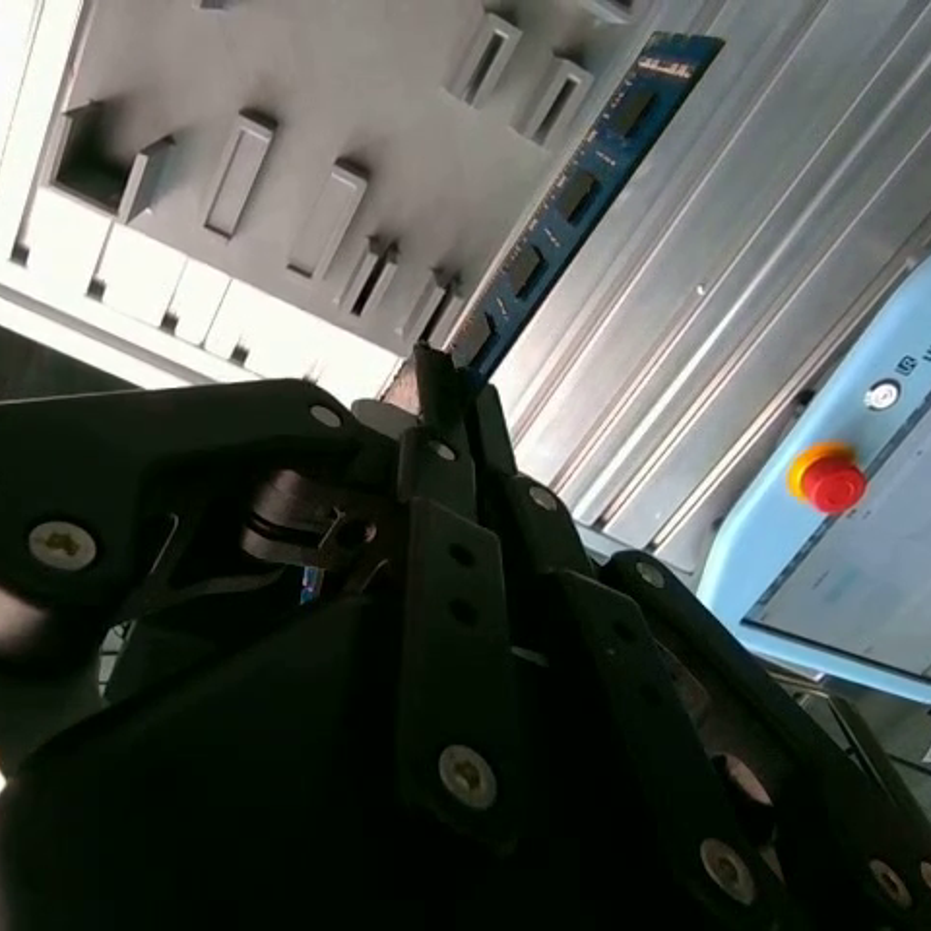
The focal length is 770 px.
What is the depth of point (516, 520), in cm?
12.2
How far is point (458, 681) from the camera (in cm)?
7.8
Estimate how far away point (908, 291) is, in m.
0.362
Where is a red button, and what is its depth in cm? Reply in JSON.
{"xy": [834, 483], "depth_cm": 38.7}
